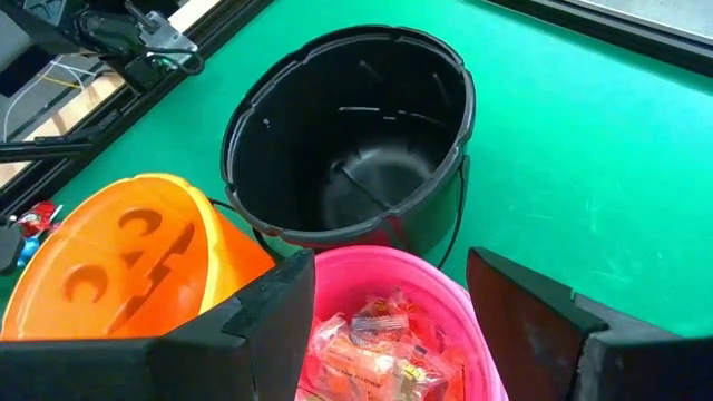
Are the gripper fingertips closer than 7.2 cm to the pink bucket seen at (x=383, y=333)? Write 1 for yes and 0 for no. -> 0
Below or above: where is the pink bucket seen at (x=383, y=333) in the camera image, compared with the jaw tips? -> below
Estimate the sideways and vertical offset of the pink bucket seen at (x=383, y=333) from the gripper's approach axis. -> 0.3 cm right and 10.2 cm down
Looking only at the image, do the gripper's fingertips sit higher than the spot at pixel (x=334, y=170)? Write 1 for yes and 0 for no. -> 0
